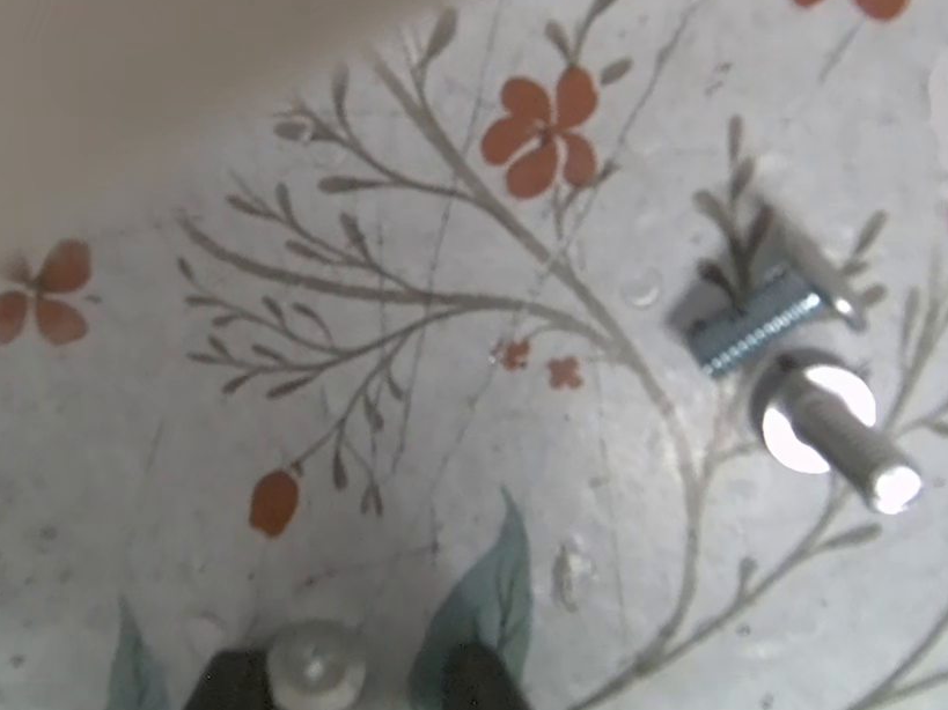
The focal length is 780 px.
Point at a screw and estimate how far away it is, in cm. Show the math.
Position in the image: (818, 416)
Edge pixels: (773, 392), (921, 474)
Size in the image = sqrt((921 - 773)^2 + (474 - 392)^2) = 169 px
Physical size: about 1.9 cm
Distance = focal length * physical size / size in the image = 780 * 1.9 / 169 = 8.8 cm
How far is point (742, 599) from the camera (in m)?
0.092
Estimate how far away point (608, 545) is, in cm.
9.1
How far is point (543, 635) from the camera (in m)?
0.094
